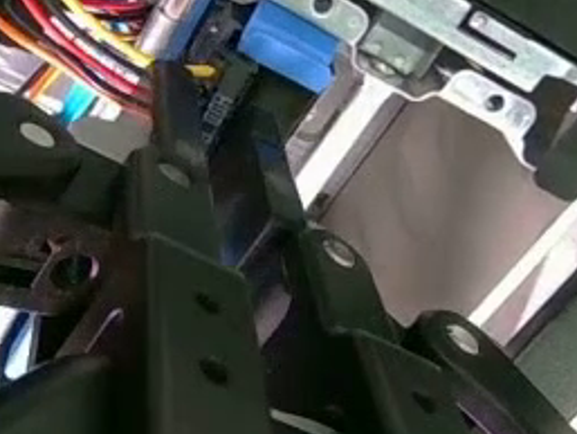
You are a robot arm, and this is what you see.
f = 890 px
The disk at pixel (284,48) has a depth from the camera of 155 mm.
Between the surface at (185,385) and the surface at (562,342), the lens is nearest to the surface at (185,385).
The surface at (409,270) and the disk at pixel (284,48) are 126 mm apart.
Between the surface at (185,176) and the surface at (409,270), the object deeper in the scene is the surface at (409,270).
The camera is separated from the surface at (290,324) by 120 mm.
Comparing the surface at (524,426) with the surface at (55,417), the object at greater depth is the surface at (524,426).
